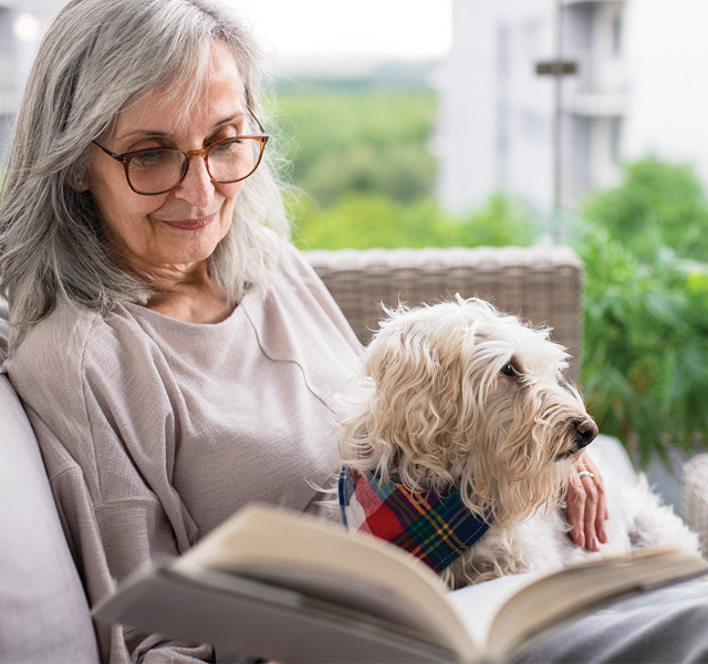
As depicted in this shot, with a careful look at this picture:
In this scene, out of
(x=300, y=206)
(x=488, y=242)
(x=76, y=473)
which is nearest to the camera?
(x=76, y=473)

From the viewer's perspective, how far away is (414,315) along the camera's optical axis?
1.42 m

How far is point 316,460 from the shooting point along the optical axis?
1.49 meters

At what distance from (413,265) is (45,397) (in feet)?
3.62

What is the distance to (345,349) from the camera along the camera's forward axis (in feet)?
5.78

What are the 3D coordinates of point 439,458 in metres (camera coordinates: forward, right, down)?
(1.35, 0.15, 0.22)

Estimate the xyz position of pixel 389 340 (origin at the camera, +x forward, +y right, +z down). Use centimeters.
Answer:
(138, 6, 1)

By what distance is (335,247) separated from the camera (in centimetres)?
385

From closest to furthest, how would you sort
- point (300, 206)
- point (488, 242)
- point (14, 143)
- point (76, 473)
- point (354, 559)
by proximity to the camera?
point (354, 559), point (76, 473), point (14, 143), point (300, 206), point (488, 242)

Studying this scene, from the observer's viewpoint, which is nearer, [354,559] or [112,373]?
[354,559]

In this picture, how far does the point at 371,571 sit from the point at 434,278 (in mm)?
1394

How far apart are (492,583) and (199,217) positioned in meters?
0.85

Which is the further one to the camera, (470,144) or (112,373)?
(470,144)

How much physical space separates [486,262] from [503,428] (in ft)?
2.86

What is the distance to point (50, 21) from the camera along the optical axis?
4.86ft

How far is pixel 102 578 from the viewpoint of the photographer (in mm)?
1251

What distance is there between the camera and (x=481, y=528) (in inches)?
54.2

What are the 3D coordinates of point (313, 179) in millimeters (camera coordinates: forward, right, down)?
(3834, -199, -750)

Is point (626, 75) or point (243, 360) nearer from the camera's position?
point (243, 360)

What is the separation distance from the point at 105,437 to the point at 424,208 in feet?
9.54

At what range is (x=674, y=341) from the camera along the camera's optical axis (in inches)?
125

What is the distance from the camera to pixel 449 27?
11.7 feet

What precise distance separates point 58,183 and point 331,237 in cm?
249
